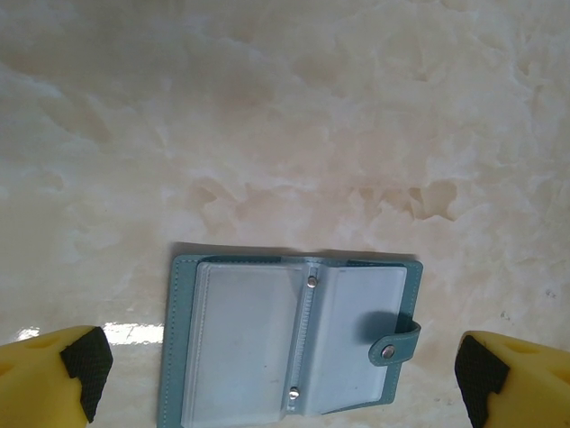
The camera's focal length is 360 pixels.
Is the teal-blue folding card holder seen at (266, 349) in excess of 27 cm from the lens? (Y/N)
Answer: N.
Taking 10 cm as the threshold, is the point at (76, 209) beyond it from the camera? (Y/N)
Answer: Y.
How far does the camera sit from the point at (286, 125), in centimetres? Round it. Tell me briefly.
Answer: Depth: 19 cm.
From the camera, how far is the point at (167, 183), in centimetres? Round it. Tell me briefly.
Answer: Close to 17 cm.
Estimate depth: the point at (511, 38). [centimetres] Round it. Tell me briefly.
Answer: 23 cm.
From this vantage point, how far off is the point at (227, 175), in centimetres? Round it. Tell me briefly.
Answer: Around 18 cm.
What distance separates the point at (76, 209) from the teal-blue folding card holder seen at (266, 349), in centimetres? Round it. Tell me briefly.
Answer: 12 cm
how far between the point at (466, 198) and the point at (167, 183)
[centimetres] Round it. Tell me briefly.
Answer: It comes to 20 cm.
